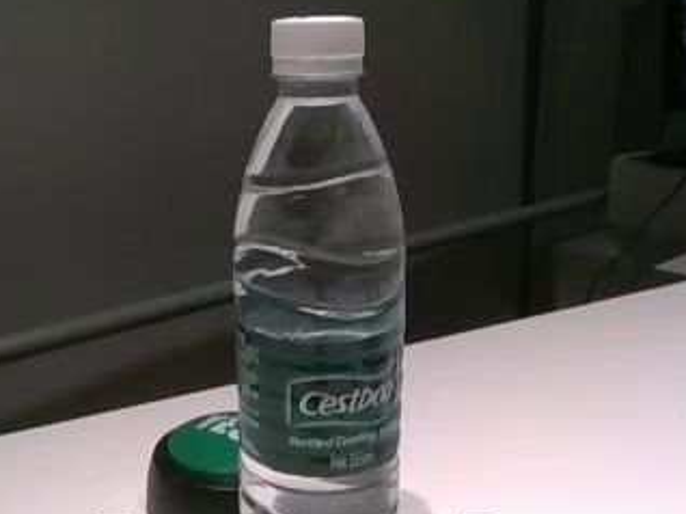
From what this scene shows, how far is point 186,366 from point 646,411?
66.6 centimetres

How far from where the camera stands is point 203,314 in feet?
3.49

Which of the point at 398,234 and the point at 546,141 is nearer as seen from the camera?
the point at 398,234

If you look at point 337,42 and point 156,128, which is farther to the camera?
point 156,128

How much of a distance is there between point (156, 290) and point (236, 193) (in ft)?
0.52

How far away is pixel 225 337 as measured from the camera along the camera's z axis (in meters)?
1.09

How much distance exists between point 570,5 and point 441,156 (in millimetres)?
365

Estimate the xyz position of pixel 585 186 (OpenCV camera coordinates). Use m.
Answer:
(0.433, -0.124, 1.591)

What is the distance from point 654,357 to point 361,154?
38.6 cm

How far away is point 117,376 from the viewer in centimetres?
99.5

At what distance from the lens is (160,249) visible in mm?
992

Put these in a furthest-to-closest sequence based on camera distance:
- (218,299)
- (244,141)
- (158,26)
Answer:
(244,141)
(158,26)
(218,299)

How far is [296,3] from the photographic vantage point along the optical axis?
106.1 centimetres

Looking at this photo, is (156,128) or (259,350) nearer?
(259,350)

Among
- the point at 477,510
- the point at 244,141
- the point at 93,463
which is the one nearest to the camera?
the point at 477,510

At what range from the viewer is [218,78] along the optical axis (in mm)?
1003

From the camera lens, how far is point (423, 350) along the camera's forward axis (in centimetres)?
61.2

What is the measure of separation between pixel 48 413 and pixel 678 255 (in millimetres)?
806

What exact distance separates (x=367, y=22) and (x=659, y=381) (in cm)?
72.5

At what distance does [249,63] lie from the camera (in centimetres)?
102.8

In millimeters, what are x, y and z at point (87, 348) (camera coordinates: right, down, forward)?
(-299, 107, 961)

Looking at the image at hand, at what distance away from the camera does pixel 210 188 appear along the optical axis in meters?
1.02

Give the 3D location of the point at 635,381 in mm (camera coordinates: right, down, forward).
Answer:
(186, 81, 560)
